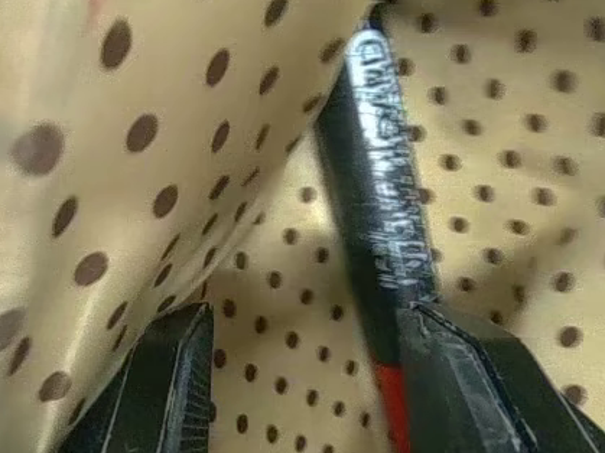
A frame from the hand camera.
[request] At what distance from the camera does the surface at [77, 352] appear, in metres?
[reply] 0.06
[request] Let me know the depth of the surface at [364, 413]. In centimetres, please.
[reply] 13
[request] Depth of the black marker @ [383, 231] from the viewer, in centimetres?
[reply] 12
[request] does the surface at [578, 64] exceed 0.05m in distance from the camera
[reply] Yes
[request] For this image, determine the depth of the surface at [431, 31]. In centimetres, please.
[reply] 12
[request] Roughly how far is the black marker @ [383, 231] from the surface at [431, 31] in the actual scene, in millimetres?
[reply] 41
